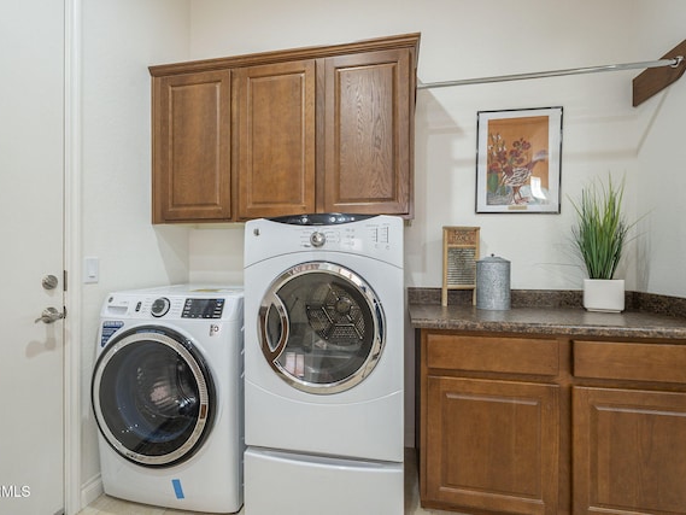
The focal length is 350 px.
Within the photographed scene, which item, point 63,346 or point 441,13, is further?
point 441,13

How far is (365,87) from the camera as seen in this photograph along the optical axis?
5.86 feet

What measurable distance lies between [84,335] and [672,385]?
8.27 ft

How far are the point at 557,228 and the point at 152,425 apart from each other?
7.87 feet

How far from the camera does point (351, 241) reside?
1.49m

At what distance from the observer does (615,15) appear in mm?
2044

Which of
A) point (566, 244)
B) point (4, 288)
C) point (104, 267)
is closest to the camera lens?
point (4, 288)

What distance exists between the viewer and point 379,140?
1.77 meters

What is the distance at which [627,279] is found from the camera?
2057 millimetres

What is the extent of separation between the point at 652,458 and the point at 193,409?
1.88m

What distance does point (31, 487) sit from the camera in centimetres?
140

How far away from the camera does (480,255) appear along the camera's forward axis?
2158mm

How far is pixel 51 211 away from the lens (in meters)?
1.47

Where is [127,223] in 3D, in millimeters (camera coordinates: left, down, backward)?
(1203, -188, -1886)

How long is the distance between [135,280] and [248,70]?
4.40 ft

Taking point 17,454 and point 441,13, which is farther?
point 441,13

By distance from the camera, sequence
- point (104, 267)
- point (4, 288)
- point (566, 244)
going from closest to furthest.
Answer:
1. point (4, 288)
2. point (104, 267)
3. point (566, 244)

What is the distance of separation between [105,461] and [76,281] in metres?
0.87

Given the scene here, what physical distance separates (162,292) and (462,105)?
203cm

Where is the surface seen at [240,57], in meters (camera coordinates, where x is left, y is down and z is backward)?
(0.58, -1.12, -1.92)

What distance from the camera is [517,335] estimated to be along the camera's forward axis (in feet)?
4.90

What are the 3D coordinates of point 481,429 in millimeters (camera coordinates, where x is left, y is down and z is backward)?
(-588, 735, -1509)

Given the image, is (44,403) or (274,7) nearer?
(44,403)
